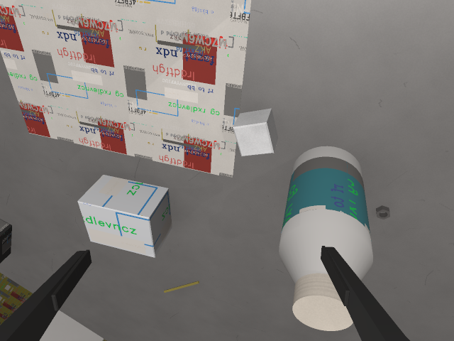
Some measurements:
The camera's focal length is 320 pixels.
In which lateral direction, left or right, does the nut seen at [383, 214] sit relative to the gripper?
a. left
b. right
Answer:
b. right
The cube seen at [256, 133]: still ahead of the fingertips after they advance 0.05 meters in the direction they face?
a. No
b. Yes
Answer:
b. Yes
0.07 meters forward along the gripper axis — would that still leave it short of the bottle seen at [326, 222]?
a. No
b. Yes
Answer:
a. No
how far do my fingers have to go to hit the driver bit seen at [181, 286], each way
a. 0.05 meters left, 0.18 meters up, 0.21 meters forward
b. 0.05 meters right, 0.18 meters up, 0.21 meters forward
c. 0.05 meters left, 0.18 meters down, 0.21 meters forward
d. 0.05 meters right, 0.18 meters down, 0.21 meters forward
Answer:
c. 0.05 meters left, 0.18 meters down, 0.21 meters forward
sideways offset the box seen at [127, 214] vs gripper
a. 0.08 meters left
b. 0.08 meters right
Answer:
a. 0.08 meters left
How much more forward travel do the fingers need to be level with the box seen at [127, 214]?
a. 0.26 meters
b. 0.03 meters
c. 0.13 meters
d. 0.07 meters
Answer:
c. 0.13 meters
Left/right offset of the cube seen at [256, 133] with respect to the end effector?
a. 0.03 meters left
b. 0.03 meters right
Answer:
b. 0.03 meters right
